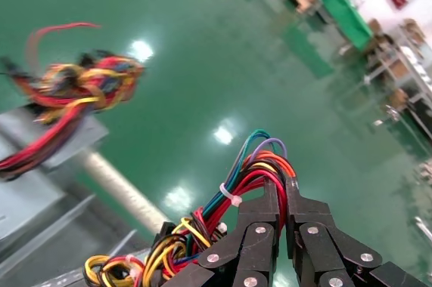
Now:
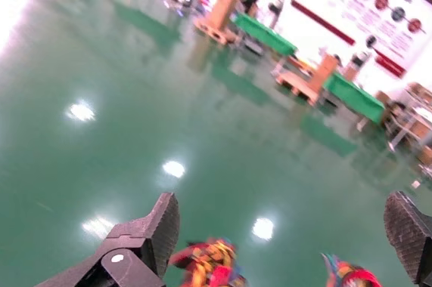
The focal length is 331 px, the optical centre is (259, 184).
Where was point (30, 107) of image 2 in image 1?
out of view
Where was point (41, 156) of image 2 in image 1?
out of view
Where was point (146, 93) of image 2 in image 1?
out of view
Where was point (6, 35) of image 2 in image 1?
out of view
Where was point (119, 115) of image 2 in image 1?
out of view
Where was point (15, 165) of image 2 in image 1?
out of view
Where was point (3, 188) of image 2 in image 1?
out of view
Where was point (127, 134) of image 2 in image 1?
out of view
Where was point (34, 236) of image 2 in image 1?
out of view
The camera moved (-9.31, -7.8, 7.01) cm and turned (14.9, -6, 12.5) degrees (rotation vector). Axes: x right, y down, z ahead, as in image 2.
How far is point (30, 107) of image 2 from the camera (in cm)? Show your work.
Same point in image 1: out of view, so can't triangulate
Depth by eye ≈ 194.7 cm
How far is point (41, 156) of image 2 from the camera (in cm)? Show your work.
Same point in image 1: out of view, so can't triangulate
Depth by eye ≈ 171.0 cm
